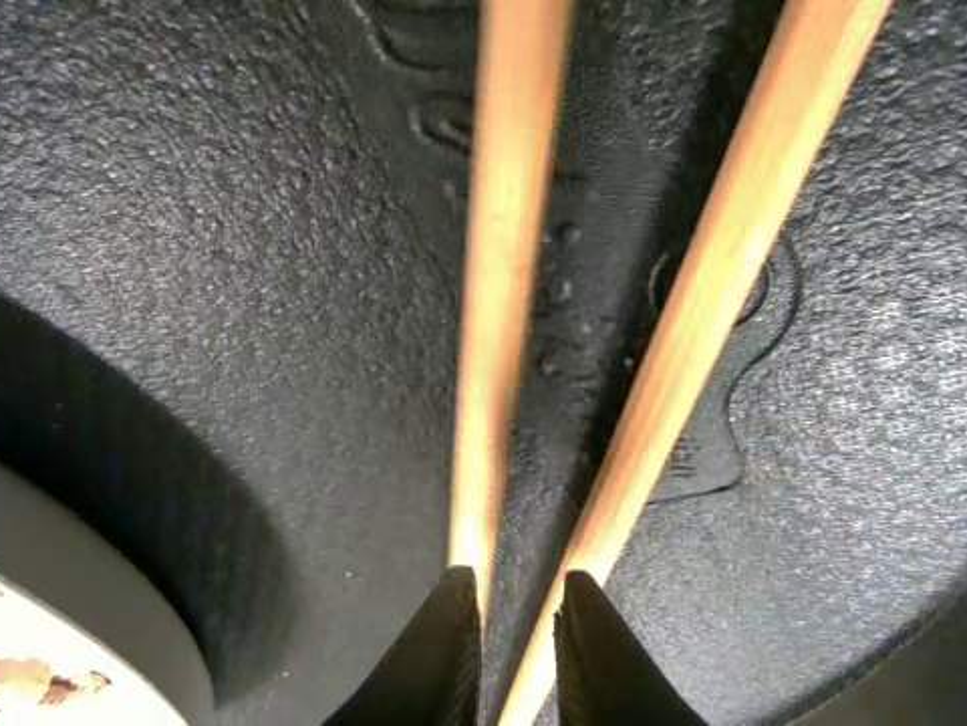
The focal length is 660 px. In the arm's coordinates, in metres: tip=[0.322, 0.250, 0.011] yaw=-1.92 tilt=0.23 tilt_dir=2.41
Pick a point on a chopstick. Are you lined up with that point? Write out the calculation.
Chopstick: pixel (826, 29)
Going straight down, the gripper lands at: (521, 521)
Gap right in the image ≈ 0.027 m
Gap up in the image ≈ 0.074 m
Image right, in the arm's axes = (cos(yaw), sin(yaw)) = (cos(-1.92), sin(-1.92)) = (-0.342, -0.940)
Image up, in the arm's axes = (-sin(yaw), cos(yaw)) = (0.940, -0.342)
Move = gap right × image right + gap up × image up = 0.027 × (-0.342, -0.940) + 0.074 × (0.940, -0.342) = (0.060, -0.051) m
Goal = tip + move = (0.322, 0.250) + (0.060, -0.051) = (0.382, 0.199) m
Length of the move = √(0.060² + (-0.051)²) = 0.079 m
Lined up (within 0.02 m)? 0.079 ≥ 0.02, so no
